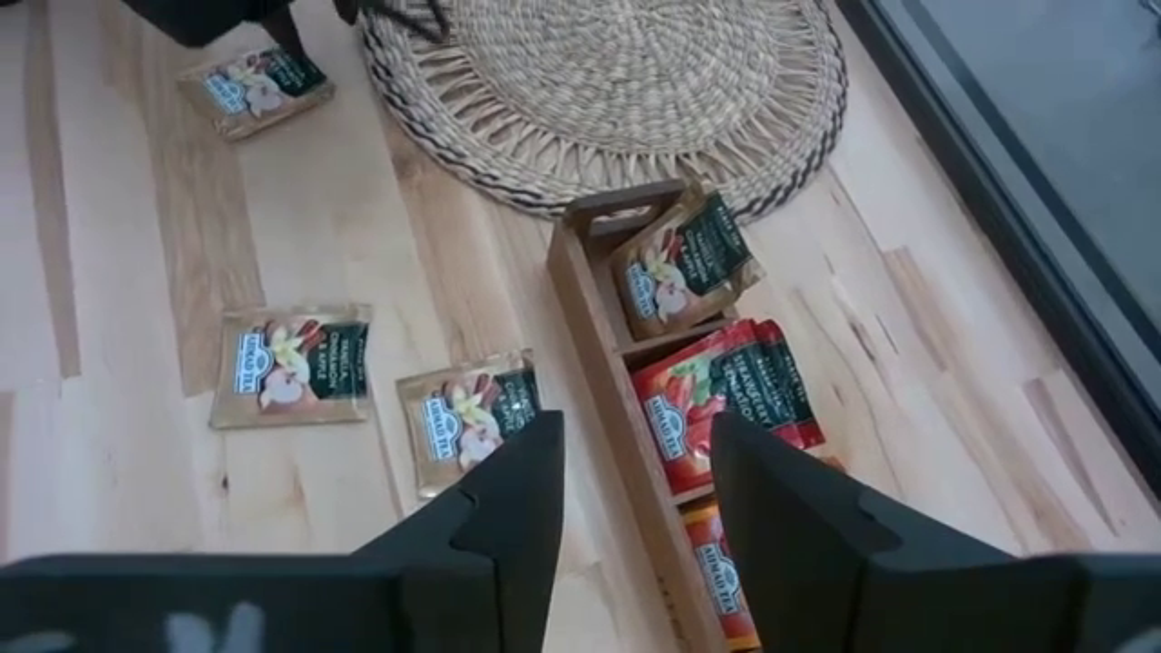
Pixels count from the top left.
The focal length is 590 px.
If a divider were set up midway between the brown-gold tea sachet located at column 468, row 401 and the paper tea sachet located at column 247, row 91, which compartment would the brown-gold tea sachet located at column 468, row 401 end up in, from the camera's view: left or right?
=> right
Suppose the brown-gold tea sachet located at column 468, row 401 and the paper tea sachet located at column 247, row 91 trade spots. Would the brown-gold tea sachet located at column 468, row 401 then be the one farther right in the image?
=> no
